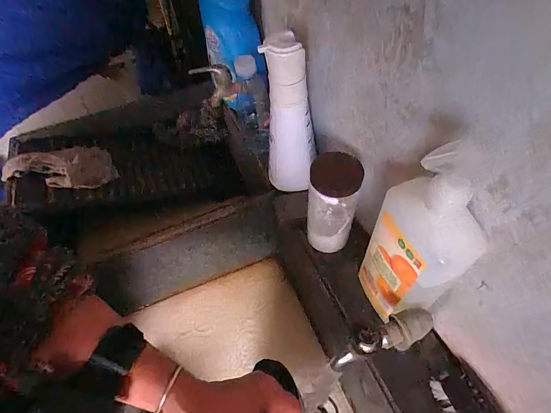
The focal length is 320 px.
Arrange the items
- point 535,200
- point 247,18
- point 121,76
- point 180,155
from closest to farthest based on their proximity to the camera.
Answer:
1. point 535,200
2. point 247,18
3. point 121,76
4. point 180,155

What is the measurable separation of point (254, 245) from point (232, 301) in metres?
0.131

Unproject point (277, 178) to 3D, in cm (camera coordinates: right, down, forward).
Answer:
(0.3, -4.7, 51.9)

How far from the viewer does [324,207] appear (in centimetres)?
38.6

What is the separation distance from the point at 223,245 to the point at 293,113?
0.871 feet

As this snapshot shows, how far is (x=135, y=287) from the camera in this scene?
0.577 m

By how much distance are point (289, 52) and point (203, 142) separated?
18.19 inches

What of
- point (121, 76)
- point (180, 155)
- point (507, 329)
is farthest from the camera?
point (180, 155)

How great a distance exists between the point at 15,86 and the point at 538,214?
2.814 feet

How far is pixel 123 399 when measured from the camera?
0.289 meters

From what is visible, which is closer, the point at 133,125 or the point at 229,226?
the point at 229,226

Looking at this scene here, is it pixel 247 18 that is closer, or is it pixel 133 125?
pixel 247 18

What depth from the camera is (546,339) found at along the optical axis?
25.5 centimetres

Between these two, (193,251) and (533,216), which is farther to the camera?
(193,251)

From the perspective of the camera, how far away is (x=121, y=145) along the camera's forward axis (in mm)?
770

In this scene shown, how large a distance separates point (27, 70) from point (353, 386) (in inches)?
32.71

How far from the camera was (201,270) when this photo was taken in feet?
1.962

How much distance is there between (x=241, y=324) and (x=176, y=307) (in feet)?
0.444

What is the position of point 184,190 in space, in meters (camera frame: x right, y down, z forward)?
(-0.254, -0.045, 0.878)

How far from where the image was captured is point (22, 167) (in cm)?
58.8

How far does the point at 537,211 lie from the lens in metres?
0.225

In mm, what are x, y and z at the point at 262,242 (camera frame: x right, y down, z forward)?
(-23, 65, 570)

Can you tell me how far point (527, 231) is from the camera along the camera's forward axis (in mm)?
236
